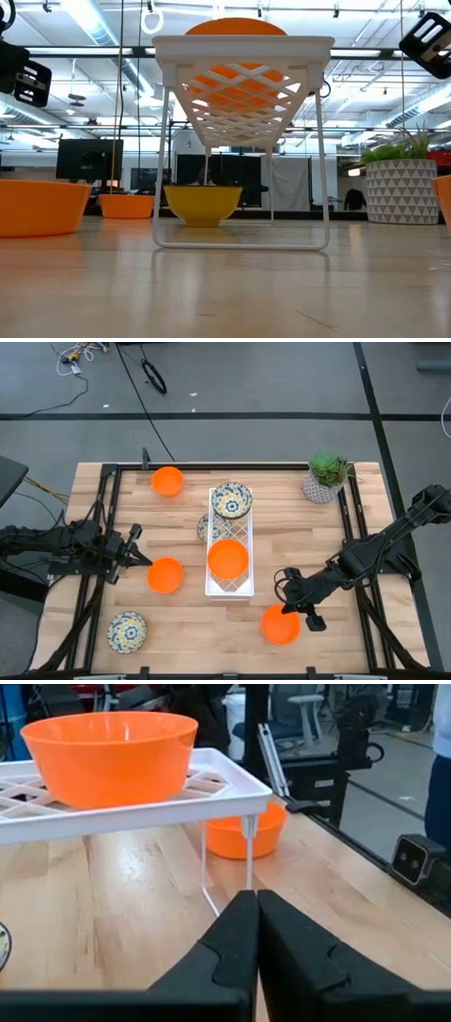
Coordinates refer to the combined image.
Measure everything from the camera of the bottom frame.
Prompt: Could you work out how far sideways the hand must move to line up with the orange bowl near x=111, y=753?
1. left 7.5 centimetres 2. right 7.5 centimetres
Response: 1

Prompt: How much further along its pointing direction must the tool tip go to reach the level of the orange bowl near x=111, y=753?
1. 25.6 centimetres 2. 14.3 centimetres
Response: 2

